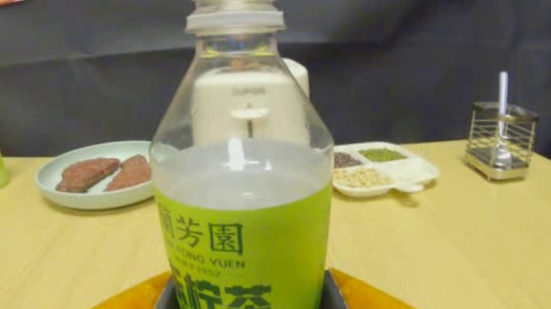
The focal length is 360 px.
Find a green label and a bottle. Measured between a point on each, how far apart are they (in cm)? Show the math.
Green label: pixel (245, 252), depth ~ 9.9 cm
Bottle: pixel (240, 149), depth ~ 10.1 cm
Gap across the image ~ 3.5 cm
Depth gap = 10.1 - 9.9 = 0.2 cm
Total distance = sqrt(gap across the image**2 + depth gap**2) = sqrt(3.5**2 + 0.2**2) = 3.5 cm
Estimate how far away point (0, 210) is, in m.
0.361
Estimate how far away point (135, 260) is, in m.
0.279
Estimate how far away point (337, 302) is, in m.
0.115
